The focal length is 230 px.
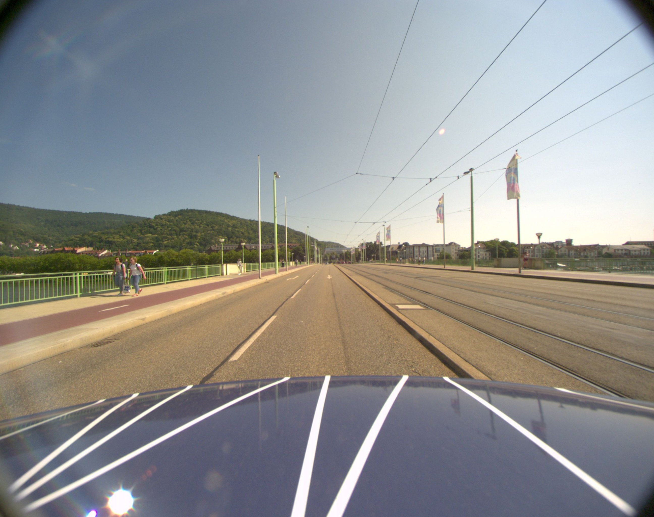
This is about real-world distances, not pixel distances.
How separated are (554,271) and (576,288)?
11440 mm

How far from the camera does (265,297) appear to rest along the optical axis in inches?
421

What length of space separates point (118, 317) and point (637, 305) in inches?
632

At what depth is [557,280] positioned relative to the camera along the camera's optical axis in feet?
48.7

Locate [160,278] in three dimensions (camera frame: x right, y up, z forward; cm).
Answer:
(-1008, -102, 1375)

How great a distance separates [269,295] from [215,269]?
457 inches

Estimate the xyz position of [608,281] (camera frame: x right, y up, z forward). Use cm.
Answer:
(1562, -112, 1279)

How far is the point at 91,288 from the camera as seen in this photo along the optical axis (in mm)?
9827

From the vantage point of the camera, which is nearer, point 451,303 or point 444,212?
point 451,303

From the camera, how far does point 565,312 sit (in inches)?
248

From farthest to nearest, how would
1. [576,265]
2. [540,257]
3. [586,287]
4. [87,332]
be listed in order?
[540,257] > [576,265] > [586,287] > [87,332]

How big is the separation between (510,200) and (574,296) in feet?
38.3

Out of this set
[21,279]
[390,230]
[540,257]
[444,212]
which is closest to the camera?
[21,279]

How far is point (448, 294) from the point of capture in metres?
9.60

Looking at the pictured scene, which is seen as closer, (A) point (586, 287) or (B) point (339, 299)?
(B) point (339, 299)

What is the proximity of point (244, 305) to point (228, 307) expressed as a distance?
57cm

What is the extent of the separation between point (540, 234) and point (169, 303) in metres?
29.2

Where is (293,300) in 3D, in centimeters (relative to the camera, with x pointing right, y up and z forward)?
(-148, -164, 963)

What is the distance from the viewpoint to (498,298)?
853cm

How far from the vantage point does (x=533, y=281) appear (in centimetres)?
1520

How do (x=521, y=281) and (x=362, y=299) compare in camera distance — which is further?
(x=521, y=281)

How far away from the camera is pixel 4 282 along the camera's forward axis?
7210 millimetres

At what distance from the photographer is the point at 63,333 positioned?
16.9 feet
